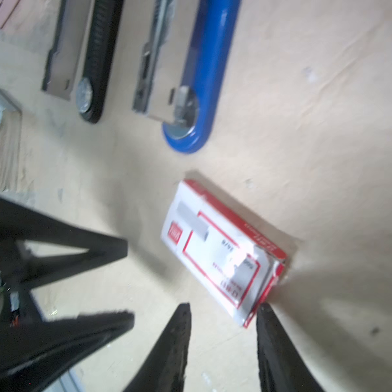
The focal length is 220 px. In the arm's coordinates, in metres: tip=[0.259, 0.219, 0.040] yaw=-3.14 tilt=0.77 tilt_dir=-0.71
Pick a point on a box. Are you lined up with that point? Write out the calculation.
Box: pixel (219, 251)
Going straight down, the gripper lands at: (239, 305)
Error right in the picture ≈ -0.011 m
Error up in the picture ≈ 0.024 m
Picture right, in the arm's axes = (cos(yaw), sin(yaw)) = (cos(-3.14), sin(-3.14)) = (-1.000, -0.002)
Picture up, in the arm's axes = (-sin(yaw), cos(yaw)) = (0.002, -1.000)
Move = error right × picture right + error up × picture up = -0.011 × (-1.000, -0.002) + 0.024 × (0.002, -1.000) = (0.011, -0.024) m
New position = tip + move = (0.259, 0.219) + (0.011, -0.024) = (0.270, 0.195) m
Length of the move = √(0.011² + (-0.024)²) = 0.026 m
Lined up (within 0.02 m)? 0.026 ≥ 0.02, so no
